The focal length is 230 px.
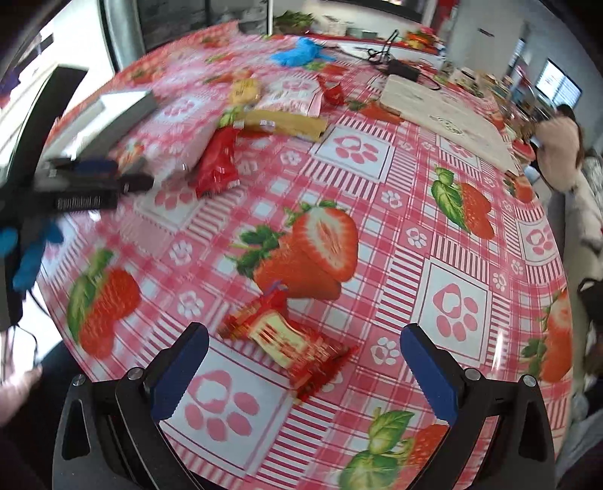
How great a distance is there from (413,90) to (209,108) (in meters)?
0.337

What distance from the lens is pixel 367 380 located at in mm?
123

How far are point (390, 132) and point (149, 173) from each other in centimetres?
27.0

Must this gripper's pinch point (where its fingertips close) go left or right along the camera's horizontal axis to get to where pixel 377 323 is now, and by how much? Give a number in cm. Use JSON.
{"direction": "right", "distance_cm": 4.6}

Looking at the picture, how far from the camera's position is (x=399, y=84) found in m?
0.300

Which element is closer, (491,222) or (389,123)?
(491,222)

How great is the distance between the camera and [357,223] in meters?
0.173

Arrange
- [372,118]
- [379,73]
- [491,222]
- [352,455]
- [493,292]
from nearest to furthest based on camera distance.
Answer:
1. [352,455]
2. [493,292]
3. [491,222]
4. [372,118]
5. [379,73]

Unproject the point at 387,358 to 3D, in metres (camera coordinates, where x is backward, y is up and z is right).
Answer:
(-0.130, -0.063, 0.053)

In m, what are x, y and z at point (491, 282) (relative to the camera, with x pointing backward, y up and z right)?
(-0.156, -0.022, 0.166)

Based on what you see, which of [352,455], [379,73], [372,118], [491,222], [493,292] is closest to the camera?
[352,455]

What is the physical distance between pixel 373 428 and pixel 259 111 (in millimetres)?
292

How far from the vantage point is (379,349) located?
133 millimetres

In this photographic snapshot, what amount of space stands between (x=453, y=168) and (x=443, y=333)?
0.638 ft

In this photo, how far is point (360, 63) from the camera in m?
0.362

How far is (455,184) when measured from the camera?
20.4 cm

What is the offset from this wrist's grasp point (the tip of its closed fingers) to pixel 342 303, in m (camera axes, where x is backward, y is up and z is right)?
(-0.016, 0.007, 0.024)

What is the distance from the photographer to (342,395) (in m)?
0.119

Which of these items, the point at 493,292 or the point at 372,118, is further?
the point at 372,118

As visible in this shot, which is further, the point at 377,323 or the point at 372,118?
the point at 372,118

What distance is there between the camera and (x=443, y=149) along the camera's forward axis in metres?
0.235

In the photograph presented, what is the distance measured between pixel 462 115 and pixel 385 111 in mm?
173

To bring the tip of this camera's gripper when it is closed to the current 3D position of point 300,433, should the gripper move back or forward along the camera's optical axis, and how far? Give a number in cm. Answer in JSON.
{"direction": "back", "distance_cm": 2.3}

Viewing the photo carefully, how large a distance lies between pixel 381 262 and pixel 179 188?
179 mm

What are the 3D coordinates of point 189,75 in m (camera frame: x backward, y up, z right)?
(-0.308, 0.356, -0.225)

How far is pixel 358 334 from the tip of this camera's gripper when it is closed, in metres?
0.036

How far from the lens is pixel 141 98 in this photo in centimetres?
20.8
